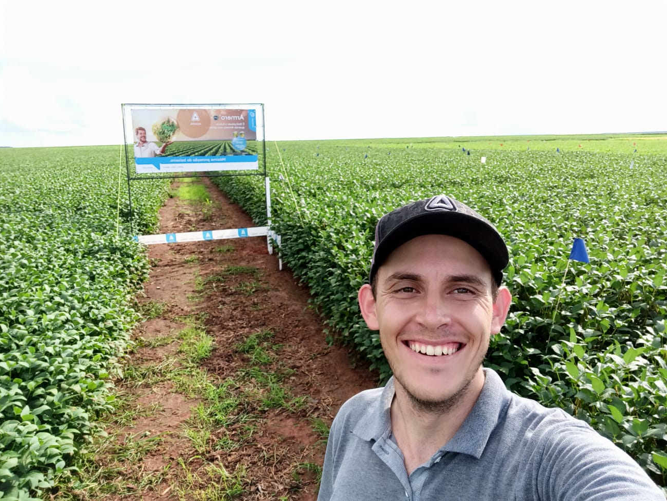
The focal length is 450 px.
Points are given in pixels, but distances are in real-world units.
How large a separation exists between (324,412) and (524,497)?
12.8 ft

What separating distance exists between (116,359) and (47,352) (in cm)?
146

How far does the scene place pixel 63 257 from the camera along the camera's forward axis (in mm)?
6689

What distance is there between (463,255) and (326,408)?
3.90 meters

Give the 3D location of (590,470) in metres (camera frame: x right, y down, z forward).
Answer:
(0.60, 0.51, 1.06)

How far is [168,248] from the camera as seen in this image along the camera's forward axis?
37.3 ft

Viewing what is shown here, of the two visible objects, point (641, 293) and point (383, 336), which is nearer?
point (383, 336)

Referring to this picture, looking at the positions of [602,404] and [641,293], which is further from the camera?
[641,293]

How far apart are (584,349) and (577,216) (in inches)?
217

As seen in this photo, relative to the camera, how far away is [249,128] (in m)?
10.1

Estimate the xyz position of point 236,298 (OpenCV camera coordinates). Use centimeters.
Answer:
(-172, 85, 794)

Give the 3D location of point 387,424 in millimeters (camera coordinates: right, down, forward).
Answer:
(175, 564, 1462)

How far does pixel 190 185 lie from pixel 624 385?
2501cm

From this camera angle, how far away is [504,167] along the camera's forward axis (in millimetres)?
22396

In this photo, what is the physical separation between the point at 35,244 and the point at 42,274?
1955 mm

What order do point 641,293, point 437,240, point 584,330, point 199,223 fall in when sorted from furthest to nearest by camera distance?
1. point 199,223
2. point 641,293
3. point 584,330
4. point 437,240

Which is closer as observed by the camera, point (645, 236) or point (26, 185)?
point (645, 236)

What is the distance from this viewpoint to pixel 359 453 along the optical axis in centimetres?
144

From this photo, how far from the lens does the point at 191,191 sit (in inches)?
882

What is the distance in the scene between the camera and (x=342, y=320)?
5.75 meters

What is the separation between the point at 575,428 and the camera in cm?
115

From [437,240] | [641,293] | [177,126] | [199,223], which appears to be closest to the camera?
[437,240]

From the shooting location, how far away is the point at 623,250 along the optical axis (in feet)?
16.5
